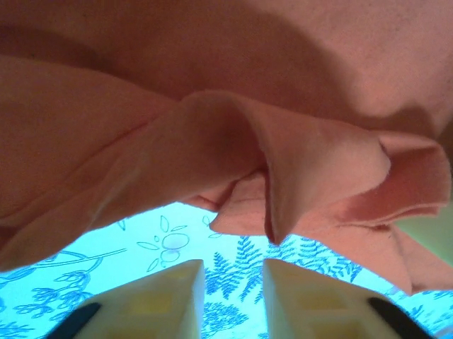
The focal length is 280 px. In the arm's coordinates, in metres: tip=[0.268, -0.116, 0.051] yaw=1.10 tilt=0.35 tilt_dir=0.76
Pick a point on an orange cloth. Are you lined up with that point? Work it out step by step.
Orange cloth: pixel (288, 116)
Where the gripper would land: (208, 211)
Error right in the picture ≈ 0.022 m
Error up in the picture ≈ 0.047 m
Picture right, in the arm's axes = (cos(yaw), sin(yaw)) = (cos(1.10), sin(1.10)) = (0.454, 0.891)
Picture up, in the arm's axes = (-sin(yaw), cos(yaw)) = (-0.891, 0.454)
Move = error right × picture right + error up × picture up = 0.022 × (0.454, 0.891) + 0.047 × (-0.891, 0.454) = (-0.032, 0.041) m
Target = tip + move = (0.268, -0.116) + (-0.032, 0.041) = (0.236, -0.075) m
Length of the move = √((-0.032)² + 0.041²) = 0.052 m
Lined up (within 0.02 m)? 0.052 ≥ 0.02, so no
